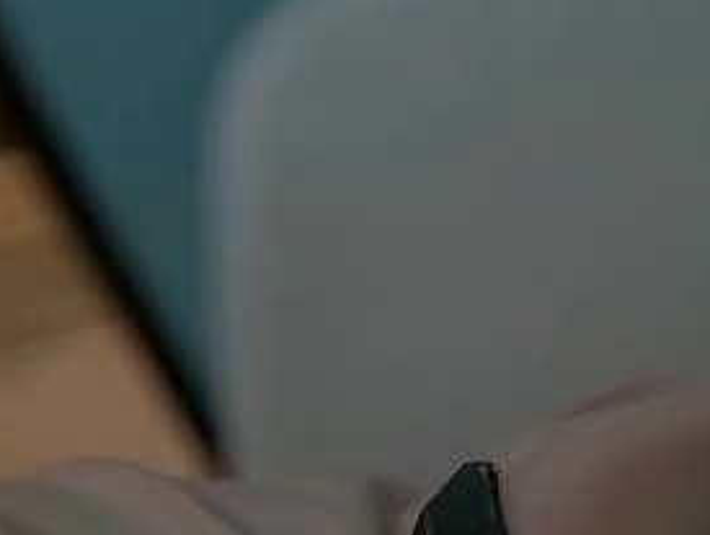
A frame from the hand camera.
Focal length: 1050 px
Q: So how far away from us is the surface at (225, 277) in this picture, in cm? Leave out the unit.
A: 41.4
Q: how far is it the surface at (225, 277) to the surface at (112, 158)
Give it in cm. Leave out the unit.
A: 11.1
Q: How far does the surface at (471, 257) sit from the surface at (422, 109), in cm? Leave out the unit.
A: 5.9
